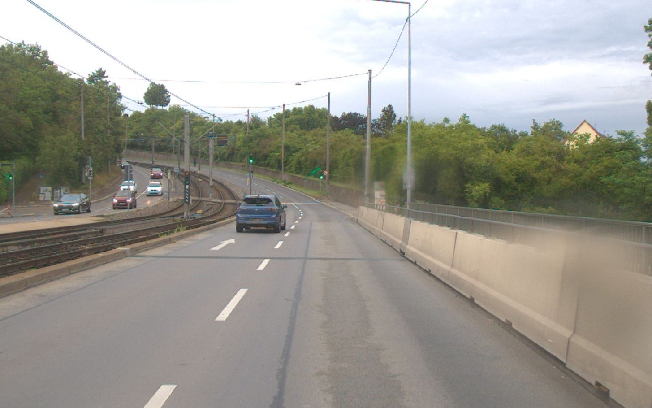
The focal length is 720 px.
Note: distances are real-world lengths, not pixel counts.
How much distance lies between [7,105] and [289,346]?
81.4 m

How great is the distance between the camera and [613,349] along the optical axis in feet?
19.2

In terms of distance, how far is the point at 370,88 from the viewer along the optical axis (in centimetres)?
6036

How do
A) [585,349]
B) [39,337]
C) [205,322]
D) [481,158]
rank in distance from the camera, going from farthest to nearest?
[481,158] > [205,322] > [39,337] > [585,349]

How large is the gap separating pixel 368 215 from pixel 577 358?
27.8 meters

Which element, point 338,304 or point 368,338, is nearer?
point 368,338

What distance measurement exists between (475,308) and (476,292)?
85 cm

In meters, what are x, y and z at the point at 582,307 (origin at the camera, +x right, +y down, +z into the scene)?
(2.36, 0.91, 6.62)

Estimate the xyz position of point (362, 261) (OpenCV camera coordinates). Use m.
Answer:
(0.85, 1.25, 16.67)

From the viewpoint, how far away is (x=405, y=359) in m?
6.78

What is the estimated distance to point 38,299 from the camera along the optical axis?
34.1 feet

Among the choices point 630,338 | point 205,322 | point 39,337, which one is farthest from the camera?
point 205,322

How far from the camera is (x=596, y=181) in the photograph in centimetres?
4997

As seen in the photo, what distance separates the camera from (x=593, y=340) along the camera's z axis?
627 centimetres

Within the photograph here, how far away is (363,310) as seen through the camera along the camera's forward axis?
946 centimetres

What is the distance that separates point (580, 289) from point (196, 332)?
13.4ft

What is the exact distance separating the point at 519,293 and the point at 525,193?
41739 mm

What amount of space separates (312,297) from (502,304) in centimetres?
286

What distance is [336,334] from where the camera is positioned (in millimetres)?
8053

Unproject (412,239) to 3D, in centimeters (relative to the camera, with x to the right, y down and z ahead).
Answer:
(218, 86, 1818)

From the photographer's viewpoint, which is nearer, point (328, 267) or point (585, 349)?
point (585, 349)

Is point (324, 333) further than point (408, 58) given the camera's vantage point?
No

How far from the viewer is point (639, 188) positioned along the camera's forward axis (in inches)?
1724
